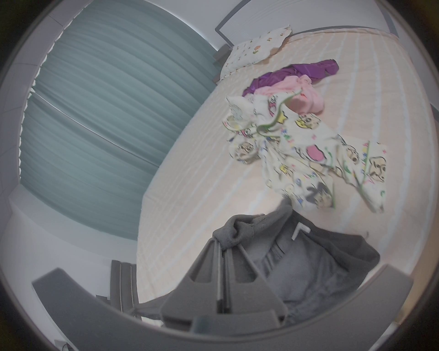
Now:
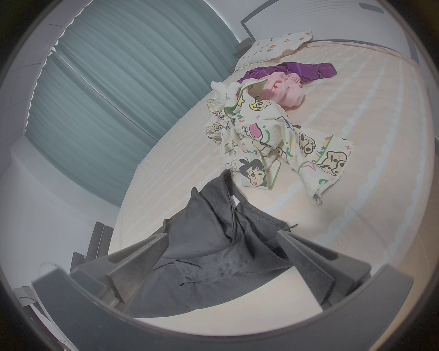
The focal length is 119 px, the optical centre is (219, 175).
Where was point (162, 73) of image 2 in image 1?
[148, 97]
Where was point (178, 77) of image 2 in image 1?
[164, 98]
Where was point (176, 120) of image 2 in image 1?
[171, 141]
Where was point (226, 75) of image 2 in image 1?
[211, 86]
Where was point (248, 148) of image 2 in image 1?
[305, 171]
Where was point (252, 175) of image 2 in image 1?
[321, 200]
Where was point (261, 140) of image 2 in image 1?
[325, 162]
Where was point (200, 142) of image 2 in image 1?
[220, 164]
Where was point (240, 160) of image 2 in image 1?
[307, 188]
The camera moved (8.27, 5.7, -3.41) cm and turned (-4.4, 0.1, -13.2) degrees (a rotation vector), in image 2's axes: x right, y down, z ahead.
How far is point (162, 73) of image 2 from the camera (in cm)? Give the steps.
Match in image 1: (148, 97)
Lens distortion: too large to triangulate
Depth ≈ 102.4 cm
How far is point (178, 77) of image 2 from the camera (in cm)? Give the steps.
Match in image 1: (164, 98)
Lens distortion: too large to triangulate
Depth ≈ 110.8 cm
